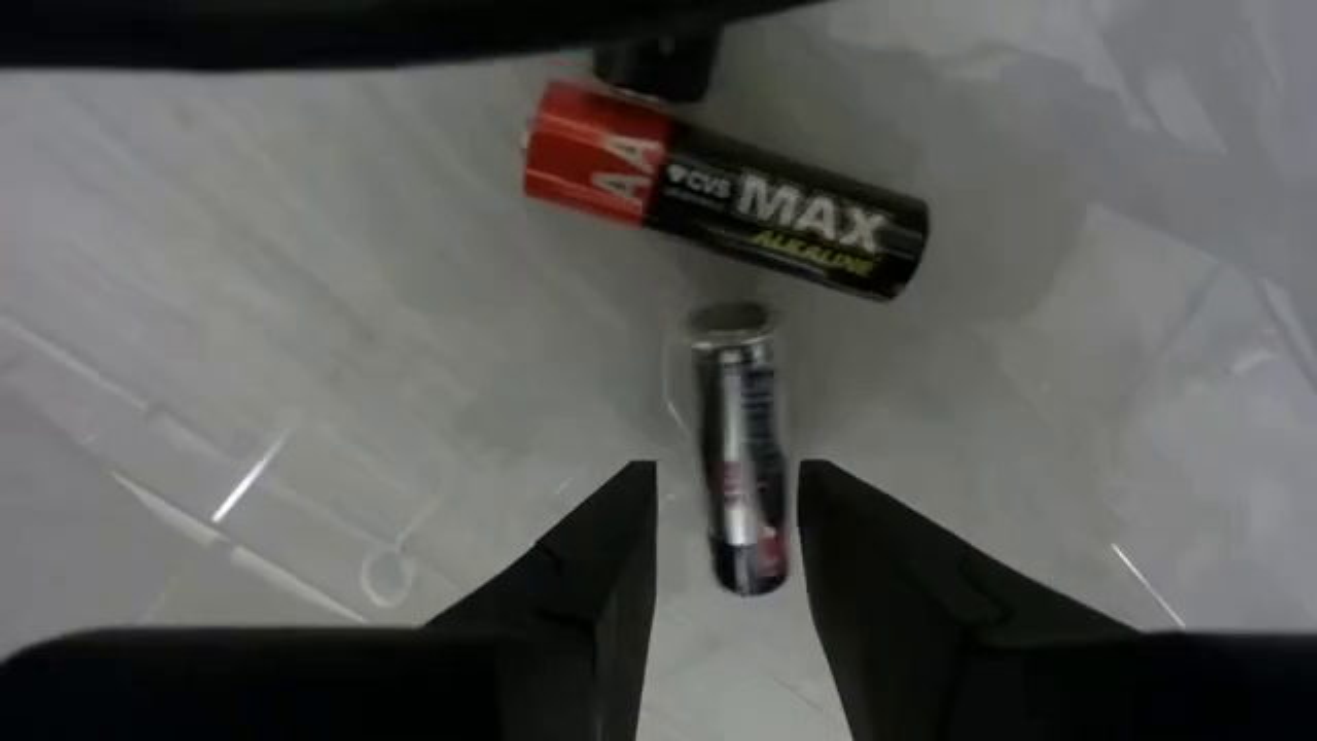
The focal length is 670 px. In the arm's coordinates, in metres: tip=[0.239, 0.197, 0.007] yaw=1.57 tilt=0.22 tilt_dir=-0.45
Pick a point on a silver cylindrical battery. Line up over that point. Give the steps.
Silver cylindrical battery: at (737, 400)
Where the gripper would land: (724, 493)
Error right in the image ≈ 0.001 m
Error up in the image ≈ 0.024 m
Image right, in the arm's axes = (cos(yaw), sin(yaw)) = (cos(1.57), sin(1.57)) = (0.001, 1.000)
Image up, in the arm's axes = (-sin(yaw), cos(yaw)) = (-1.000, 0.001)
Move = error right × image right + error up × image up = 0.001 × (0.001, 1.000) + 0.024 × (-1.000, 0.001) = (-0.024, 0.001) m
Target = tip + move = (0.239, 0.197) + (-0.024, 0.001) = (0.215, 0.198) m
Length of the move = √((-0.024)² + 0.001²) = 0.024 m
Lined up already (within 0.02 m)? 0.024 ≥ 0.02, so no
